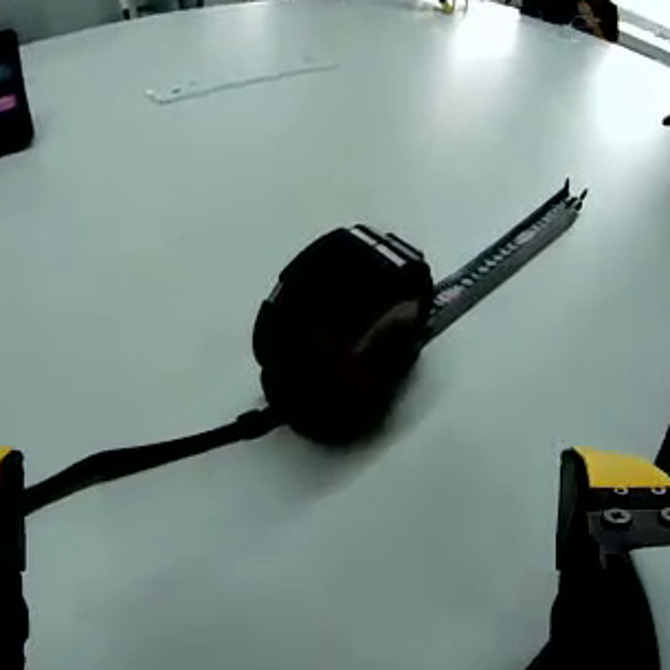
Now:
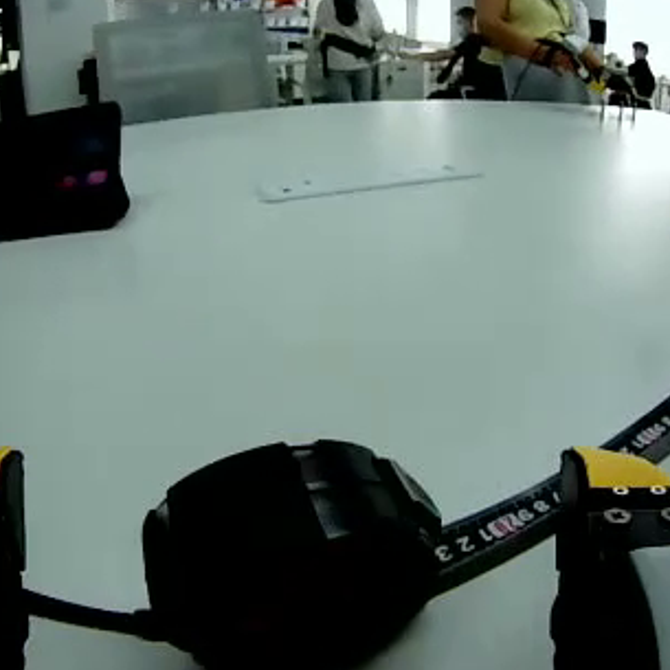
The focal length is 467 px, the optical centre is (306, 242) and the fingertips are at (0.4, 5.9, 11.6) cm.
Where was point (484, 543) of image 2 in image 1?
[439, 307]
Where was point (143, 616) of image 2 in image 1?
[247, 420]
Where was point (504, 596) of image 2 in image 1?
[466, 340]
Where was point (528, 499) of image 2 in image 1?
[457, 279]
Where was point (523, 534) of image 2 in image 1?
[462, 300]
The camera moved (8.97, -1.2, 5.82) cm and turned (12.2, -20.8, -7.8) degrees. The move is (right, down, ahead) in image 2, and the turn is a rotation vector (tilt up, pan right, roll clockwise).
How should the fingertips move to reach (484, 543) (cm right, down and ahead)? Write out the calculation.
Same point in image 1: (439, 307)
Lens distortion: too large to triangulate
Estimated depth ≈ 14.6 cm
Right of the camera ≈ 7.0 cm
Down from the camera ≈ 11.9 cm
From the fingertips = (right, down, depth) − fingertips = (7.0, 11.9, 14.6) − (0.4, 5.9, 11.6) = (6.6, 6.0, 3.0) cm
Between the fingers? no
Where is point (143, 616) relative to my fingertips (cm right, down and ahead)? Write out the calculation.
Same point in image 1: (247, 420)
Lens distortion: too large to triangulate
Estimated depth ≈ 12.2 cm
Right of the camera ≈ -6.0 cm
Down from the camera ≈ 13.7 cm
From the fingertips = (right, down, depth) − fingertips = (-6.0, 13.7, 12.2) − (0.4, 5.9, 11.6) = (-6.4, 7.8, 0.6) cm
Between the fingers? no
